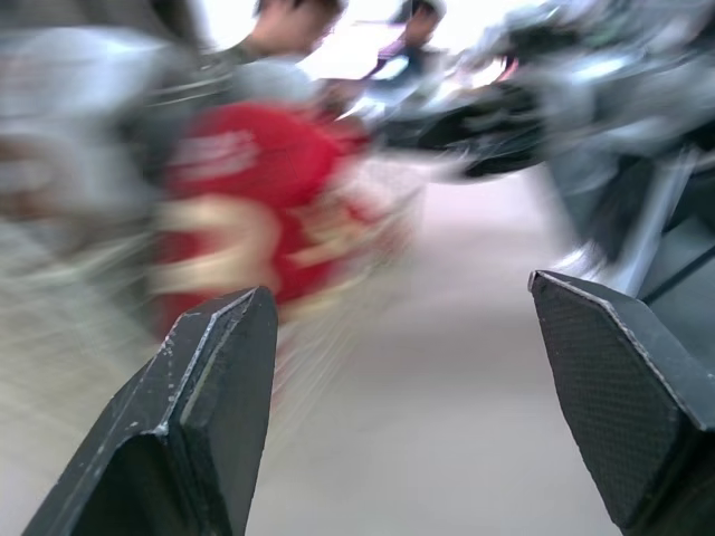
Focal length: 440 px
Tell me the distance from the viewpoint to the surface at (597, 479).
a. 0.9 inches
b. 1.6 inches
c. 0.5 inches
d. 2.9 inches

d

Estimate how far the surface at (312, 409) lies from the surface at (583, 371) in the physical scene.
a. 22.0 inches
b. 4.8 inches
c. 10.3 inches

c

Depth estimate for the surface at (189, 386), please.
a. 0.7 inches
b. 2.4 inches
c. 4.3 inches
d. 1.3 inches

b

